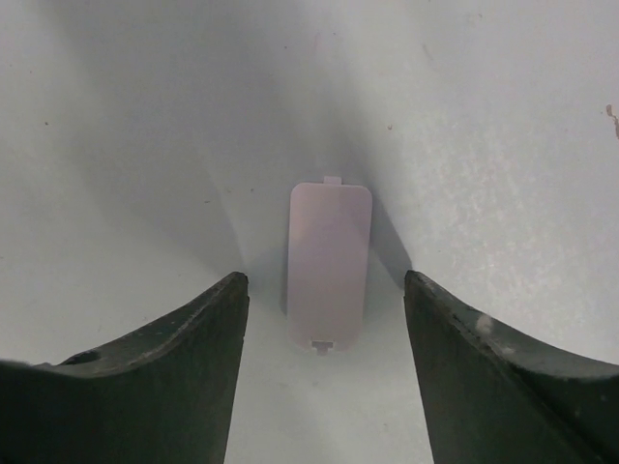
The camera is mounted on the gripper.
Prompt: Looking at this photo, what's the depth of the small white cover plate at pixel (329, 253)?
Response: The small white cover plate at pixel (329, 253) sits about 14.8 cm away.

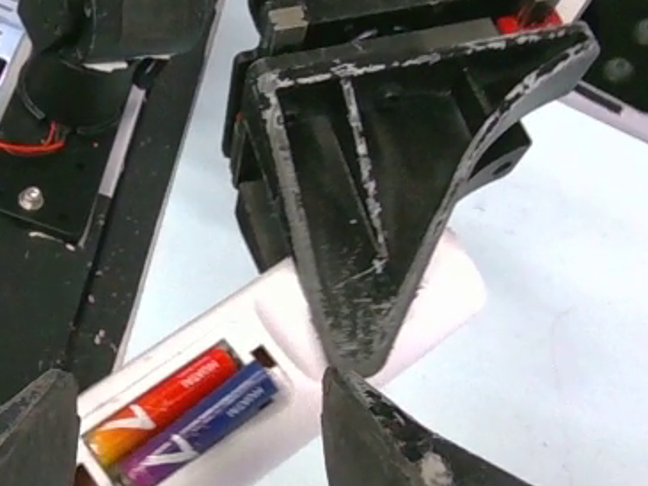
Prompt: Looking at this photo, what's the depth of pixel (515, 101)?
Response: Pixel (515, 101) sits about 22.2 cm away.

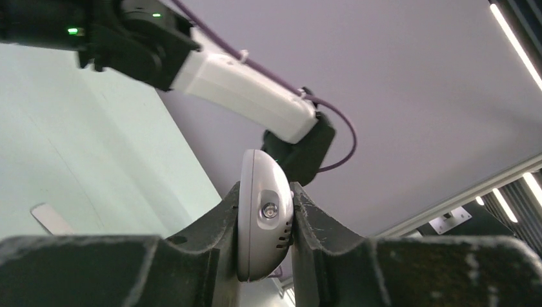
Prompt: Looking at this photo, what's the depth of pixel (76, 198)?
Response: Pixel (76, 198) sits about 44.7 cm away.

